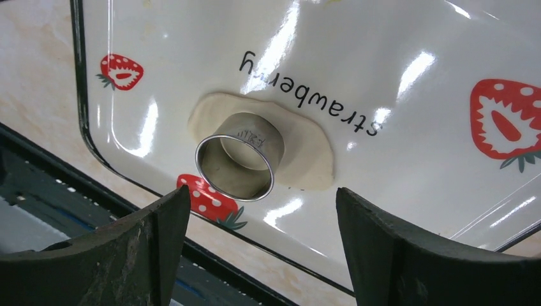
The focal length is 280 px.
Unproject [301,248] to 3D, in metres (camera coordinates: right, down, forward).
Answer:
(0.031, 0.095, 0.281)

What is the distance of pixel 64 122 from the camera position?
0.286 metres

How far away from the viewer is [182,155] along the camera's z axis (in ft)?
0.848

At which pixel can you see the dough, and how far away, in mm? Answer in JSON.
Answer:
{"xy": [311, 160], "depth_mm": 217}

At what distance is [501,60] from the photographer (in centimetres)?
15.2

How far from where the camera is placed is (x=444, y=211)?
21.3 cm

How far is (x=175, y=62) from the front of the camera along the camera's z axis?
20.8 centimetres

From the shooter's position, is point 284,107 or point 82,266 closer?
point 82,266

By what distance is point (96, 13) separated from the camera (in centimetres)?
20.5

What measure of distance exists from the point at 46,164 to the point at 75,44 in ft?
0.638

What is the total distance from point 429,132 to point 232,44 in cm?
14.6

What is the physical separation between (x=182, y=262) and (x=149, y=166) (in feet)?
0.530

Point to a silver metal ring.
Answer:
(241, 164)

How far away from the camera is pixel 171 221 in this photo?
0.385ft

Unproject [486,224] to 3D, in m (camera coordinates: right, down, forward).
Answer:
(0.165, 0.053, 0.208)

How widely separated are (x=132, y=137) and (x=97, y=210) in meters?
0.162

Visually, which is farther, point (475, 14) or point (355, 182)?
point (355, 182)

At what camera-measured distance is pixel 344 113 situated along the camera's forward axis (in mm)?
193

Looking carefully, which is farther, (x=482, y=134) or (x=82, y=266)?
(x=482, y=134)
